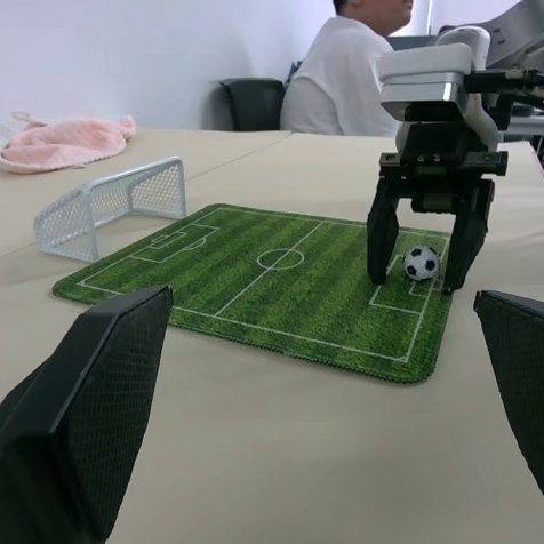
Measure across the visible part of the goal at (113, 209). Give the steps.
Real size ≈ 12.9 cm
Edge pixels: (40, 246), (183, 176)
Size in pixels = √((183 - 40)² + (246 - 176)²) = 159 px
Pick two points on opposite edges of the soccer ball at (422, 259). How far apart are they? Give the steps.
Real size ≈ 2.2 cm
Edge pixels: (422, 245), (422, 280)
Size in pixels = 280 - 245 = 35 px
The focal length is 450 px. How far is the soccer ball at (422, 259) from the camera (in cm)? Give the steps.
Distance = focal length · real size / size in pixels = 450 · 2.2 / 35 = 28.3 cm
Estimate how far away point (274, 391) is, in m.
0.20
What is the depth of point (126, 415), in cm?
7.4
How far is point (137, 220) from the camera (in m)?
0.40
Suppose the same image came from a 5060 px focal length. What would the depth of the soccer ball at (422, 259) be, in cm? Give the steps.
Distance = focal length · real size / size in pixels = 5060 · 2.2 / 35 = 318.1 cm
